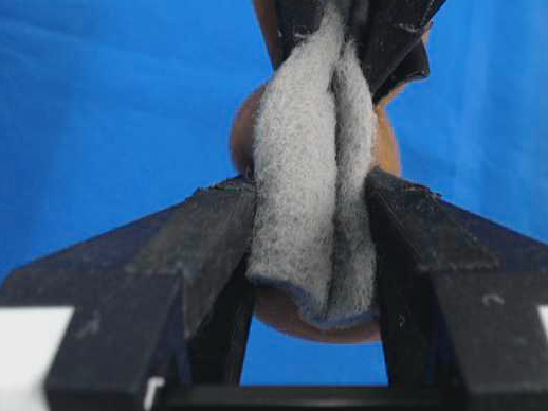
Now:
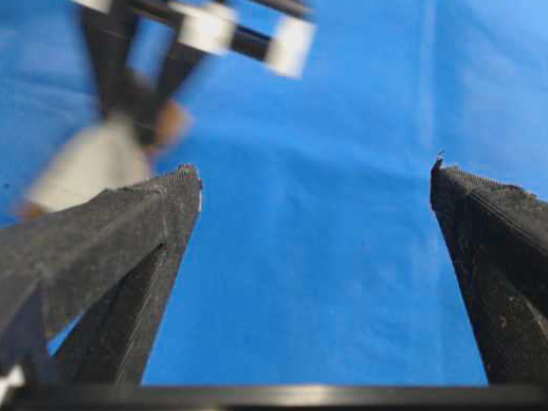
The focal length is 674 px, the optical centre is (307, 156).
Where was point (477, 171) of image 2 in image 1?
[535, 150]
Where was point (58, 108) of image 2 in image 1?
[15, 52]
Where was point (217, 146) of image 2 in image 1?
[214, 109]
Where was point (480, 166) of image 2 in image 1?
[540, 144]
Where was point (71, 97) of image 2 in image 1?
[31, 37]
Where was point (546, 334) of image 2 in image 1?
on the gripper
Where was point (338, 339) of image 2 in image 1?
[347, 366]
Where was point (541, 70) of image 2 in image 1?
out of view
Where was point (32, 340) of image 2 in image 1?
on the gripper
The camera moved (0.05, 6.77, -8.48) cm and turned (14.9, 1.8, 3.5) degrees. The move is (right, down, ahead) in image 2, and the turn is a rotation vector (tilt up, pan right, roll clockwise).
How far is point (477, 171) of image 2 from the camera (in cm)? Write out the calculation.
Match in image 1: (535, 150)
Lens distortion: small
Corrected for the turn = (535, 150) rotated by (-14.9, -1.8, -3.5) degrees = (522, 314)
Disparity in y = 314 - 171 = 143 px
Pixels from centre = 314 - 156 = 158 px
Depth = (focal length * move down - pixels from centre * move ahead) / disparity = (674 * 6.77 - 158 * (-8.48)) / 143 = (4562.98 - (-1339.84)) / 143 = 5902.82 / 143 = 41.3 cm
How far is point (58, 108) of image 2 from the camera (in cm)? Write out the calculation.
Match in image 1: (15, 52)
Lens distortion: small
Corrected for the turn = (15, 52) rotated by (-14.9, -1.8, -3.5) degrees = (-10, 247)
Disparity in y = 247 - 108 = 139 px
Pixels from centre = 247 - 156 = 91 px
Depth = (focal length * move down - pixels from centre * move ahead) / disparity = (674 * 6.77 - 91 * (-8.48)) / 139 = (4562.98 - (-771.68)) / 139 = 5334.66 / 139 = 38.4 cm
